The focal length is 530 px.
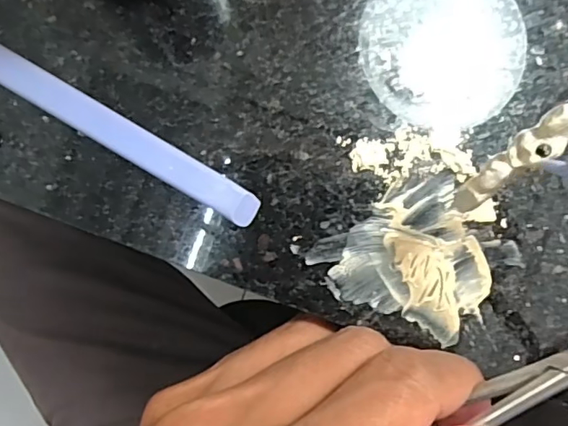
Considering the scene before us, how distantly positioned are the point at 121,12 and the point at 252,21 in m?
0.04

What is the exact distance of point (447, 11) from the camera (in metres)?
0.15

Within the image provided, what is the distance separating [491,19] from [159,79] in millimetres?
92

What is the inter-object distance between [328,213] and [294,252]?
0.01 m

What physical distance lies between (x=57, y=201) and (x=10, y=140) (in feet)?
0.07

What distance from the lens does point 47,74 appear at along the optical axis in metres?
0.15

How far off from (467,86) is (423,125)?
0.052 ft

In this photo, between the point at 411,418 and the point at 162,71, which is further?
the point at 162,71

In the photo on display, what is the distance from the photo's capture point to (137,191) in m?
0.15

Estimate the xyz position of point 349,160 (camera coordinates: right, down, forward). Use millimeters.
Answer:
(18, -14, 148)

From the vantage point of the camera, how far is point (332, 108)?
0.488ft

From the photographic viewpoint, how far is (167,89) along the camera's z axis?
0.484 ft

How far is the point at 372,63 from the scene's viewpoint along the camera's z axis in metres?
0.15

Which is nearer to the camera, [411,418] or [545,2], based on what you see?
[411,418]

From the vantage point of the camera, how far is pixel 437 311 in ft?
0.48

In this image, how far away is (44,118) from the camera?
0.15 m

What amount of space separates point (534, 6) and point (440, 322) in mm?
89

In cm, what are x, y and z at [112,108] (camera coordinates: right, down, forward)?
(-4.8, -2.9, 14.6)

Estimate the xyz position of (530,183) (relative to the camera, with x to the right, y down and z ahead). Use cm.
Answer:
(6.7, -0.8, 14.9)

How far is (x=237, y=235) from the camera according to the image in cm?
14.7
